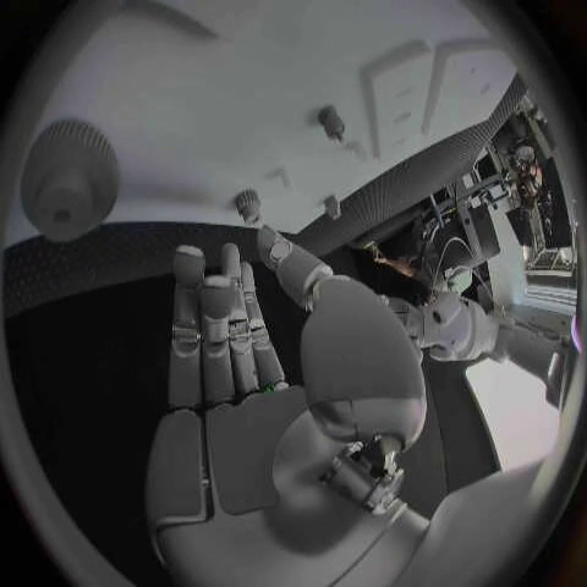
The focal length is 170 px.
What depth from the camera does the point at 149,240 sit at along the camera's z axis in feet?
0.388

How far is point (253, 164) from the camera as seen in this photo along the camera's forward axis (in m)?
0.109

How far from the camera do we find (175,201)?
100 millimetres

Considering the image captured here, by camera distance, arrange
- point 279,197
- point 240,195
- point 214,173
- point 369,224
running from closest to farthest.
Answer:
point 214,173 < point 240,195 < point 279,197 < point 369,224

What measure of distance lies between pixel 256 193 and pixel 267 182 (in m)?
0.013

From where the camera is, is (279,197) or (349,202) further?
(349,202)

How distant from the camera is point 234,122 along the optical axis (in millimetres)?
71

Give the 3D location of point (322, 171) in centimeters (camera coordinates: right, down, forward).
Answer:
(3.5, -10.1, 15.2)

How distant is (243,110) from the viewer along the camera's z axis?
0.067 metres

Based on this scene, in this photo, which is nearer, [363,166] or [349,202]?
[363,166]

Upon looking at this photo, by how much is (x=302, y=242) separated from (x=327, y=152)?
0.262m

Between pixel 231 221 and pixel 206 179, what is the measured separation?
68mm

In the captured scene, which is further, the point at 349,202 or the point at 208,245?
the point at 349,202

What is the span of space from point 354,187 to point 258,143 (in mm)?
175

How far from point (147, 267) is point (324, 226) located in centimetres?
32.7

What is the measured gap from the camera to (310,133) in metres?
0.101

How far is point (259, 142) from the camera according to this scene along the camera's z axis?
0.092 m

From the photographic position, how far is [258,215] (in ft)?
0.461

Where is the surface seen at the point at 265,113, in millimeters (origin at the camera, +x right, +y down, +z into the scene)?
(-13, -84, 74)

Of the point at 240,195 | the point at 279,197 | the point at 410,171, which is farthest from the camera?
the point at 410,171

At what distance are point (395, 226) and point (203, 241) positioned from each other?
57.13 inches

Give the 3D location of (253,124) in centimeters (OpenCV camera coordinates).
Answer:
(-2.1, -8.1, 7.8)

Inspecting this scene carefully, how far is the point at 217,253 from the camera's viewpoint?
0.739 ft
